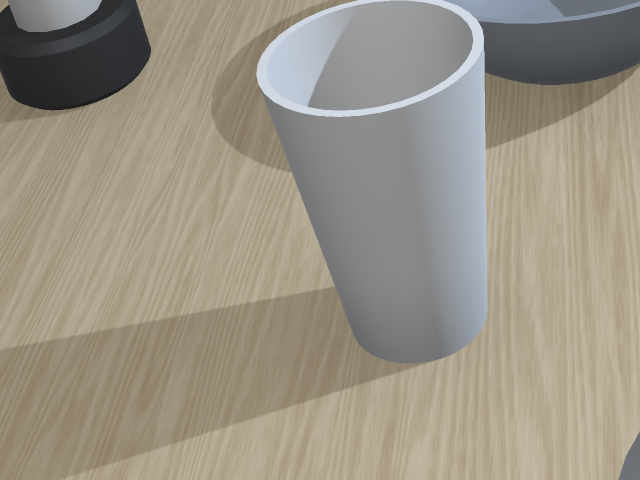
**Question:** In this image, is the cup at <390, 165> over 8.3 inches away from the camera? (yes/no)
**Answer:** yes

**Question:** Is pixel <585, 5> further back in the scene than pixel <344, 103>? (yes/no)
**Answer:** yes

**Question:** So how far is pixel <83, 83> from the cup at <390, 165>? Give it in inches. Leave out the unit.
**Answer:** 10.2

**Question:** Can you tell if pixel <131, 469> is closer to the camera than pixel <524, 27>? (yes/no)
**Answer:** yes

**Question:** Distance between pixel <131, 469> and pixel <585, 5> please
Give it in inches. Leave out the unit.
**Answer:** 11.6

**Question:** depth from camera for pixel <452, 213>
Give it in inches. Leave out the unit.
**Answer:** 14.0

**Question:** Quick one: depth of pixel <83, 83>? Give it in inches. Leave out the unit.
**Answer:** 21.9

